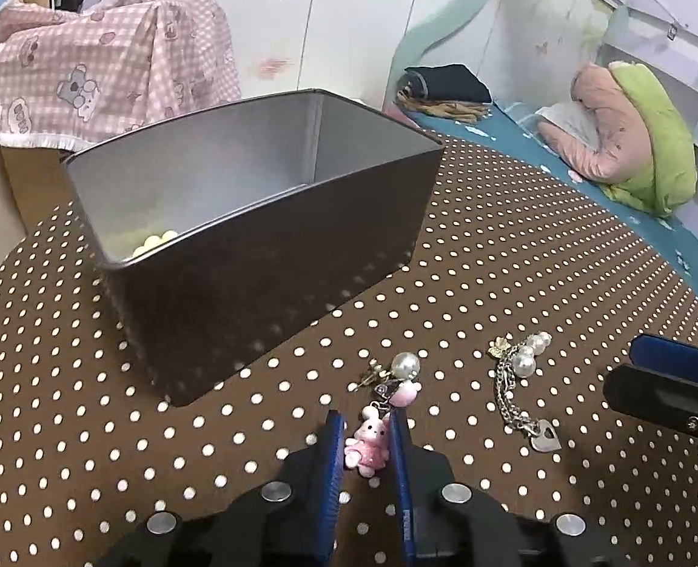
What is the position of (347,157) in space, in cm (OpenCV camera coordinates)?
(-0.1, -7.1, 20.4)

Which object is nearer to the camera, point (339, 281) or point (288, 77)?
point (339, 281)

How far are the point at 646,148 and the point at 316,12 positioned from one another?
132.4cm

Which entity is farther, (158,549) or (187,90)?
(187,90)

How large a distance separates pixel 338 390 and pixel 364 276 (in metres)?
0.056

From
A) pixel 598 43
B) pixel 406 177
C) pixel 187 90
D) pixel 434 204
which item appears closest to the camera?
pixel 406 177

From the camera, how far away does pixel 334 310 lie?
16.9 centimetres

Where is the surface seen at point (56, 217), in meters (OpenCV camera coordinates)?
(-0.201, -0.052, 0.198)

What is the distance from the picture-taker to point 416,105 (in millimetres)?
1319

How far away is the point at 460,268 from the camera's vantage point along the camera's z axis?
0.669ft

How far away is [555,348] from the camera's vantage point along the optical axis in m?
0.170

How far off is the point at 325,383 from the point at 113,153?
136 millimetres

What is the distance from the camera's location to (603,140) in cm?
113.0

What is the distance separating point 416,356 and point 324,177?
129mm

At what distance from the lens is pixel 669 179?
39.66 inches

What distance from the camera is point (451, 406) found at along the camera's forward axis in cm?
14.0

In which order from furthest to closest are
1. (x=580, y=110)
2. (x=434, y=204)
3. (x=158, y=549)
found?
(x=580, y=110)
(x=434, y=204)
(x=158, y=549)

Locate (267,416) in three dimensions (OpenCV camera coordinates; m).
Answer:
(-0.030, 0.047, 0.128)

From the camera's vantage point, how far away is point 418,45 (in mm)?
1334

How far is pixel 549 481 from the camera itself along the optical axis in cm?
11.8

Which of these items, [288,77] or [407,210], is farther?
[288,77]

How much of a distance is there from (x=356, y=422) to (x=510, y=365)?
0.075 metres

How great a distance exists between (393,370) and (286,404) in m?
0.044
